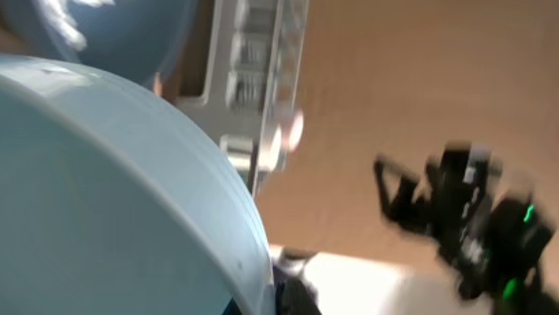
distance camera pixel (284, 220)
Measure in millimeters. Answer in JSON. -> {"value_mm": 1077}
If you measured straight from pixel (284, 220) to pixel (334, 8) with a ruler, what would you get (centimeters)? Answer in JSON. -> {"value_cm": 50.8}
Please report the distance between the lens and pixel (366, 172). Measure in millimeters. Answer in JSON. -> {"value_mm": 1039}
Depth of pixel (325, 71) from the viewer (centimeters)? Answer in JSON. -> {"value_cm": 102.2}
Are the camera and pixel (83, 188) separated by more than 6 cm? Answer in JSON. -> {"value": true}
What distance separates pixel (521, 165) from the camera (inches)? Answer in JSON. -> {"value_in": 39.2}
